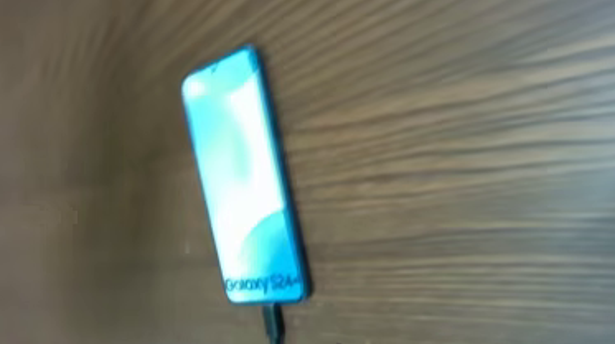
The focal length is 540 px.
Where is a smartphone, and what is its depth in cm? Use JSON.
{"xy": [225, 89], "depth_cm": 34.2}
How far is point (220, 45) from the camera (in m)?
0.35
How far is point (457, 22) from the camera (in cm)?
25.1
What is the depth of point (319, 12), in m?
0.30
